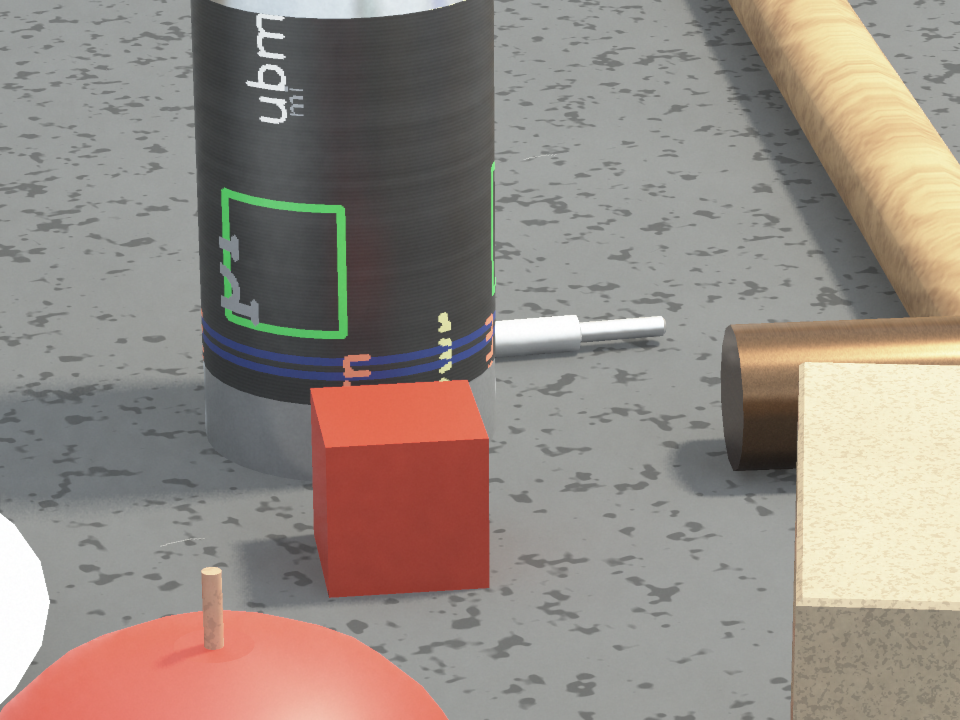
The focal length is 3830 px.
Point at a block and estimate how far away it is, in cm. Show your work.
Pixel: (400, 488)
Endpoints: (395, 384), (407, 592)
Size in pixels = √((407 − 395)² + (592 − 384)²) = 208 px
Real size ≈ 3.8 cm
Depth = focal length × real size / size in pixels = 3830 × 3.8 / 208 = 70.0 cm
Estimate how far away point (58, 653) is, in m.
0.628
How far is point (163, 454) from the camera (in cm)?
70.9
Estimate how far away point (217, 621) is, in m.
0.475
